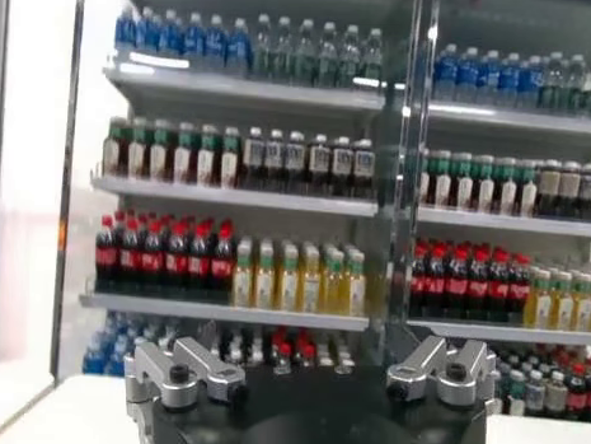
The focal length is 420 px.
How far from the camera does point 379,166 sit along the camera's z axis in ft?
4.374

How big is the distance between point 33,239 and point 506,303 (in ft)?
6.238

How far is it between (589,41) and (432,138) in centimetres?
63.4

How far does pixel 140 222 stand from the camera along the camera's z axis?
1.428 metres

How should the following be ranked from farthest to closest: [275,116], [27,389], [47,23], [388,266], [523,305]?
[47,23]
[275,116]
[523,305]
[388,266]
[27,389]

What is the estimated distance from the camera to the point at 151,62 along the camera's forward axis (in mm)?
1314

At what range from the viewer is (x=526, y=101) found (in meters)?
1.448

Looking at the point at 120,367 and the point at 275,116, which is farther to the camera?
the point at 275,116

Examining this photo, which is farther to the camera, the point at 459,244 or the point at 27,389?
the point at 459,244

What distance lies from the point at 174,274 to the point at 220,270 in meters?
0.140

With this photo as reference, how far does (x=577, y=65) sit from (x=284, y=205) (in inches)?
44.41

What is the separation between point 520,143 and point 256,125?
1044 mm

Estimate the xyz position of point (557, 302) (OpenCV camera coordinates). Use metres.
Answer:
(0.849, 0.261, 1.387)

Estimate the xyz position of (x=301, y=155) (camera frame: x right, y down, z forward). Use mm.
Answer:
(18, -207, 1327)

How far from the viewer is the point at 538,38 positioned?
61.06 inches

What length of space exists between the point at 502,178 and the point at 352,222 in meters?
0.527

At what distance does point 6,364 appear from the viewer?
1.829m

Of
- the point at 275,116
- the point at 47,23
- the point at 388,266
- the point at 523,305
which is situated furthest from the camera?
the point at 47,23

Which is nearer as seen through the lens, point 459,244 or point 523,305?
point 523,305

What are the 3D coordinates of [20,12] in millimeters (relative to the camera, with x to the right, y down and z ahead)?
(-1192, -908, 1763)

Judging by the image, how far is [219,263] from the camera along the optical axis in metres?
1.278

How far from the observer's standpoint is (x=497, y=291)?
1.366 meters

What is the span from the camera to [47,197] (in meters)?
1.792
